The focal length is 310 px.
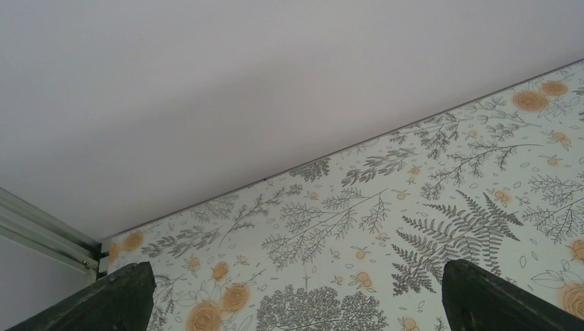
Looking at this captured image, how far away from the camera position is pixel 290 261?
351mm

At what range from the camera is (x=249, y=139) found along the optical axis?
38.8 centimetres

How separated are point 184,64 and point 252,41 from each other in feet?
0.231

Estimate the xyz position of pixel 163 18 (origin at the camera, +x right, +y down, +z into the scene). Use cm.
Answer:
(-11.1, -12.7, 26.4)

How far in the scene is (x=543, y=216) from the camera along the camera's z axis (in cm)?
32.1

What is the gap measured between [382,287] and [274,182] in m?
0.188

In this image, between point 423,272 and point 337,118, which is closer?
point 423,272

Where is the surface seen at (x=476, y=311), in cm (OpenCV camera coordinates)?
(4.7, 3.7, 7.7)

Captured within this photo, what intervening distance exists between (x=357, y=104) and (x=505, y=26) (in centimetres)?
19.5

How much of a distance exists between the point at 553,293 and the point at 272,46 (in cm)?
35.1

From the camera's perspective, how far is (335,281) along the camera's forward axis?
328mm

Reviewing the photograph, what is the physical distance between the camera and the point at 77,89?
0.938 feet

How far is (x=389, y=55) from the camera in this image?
0.353 meters

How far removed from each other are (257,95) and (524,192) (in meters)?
0.316

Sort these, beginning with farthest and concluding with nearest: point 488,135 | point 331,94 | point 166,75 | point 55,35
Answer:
point 488,135 > point 331,94 > point 166,75 > point 55,35

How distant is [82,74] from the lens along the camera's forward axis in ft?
0.912

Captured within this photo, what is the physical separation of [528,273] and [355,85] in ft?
0.858

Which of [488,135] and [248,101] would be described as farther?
[488,135]

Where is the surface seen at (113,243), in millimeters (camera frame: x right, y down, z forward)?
(-246, 107, 419)

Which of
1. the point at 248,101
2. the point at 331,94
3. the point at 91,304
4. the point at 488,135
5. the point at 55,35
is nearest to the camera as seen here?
the point at 91,304

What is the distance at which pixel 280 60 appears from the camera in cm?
32.2

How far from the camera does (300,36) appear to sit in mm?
309
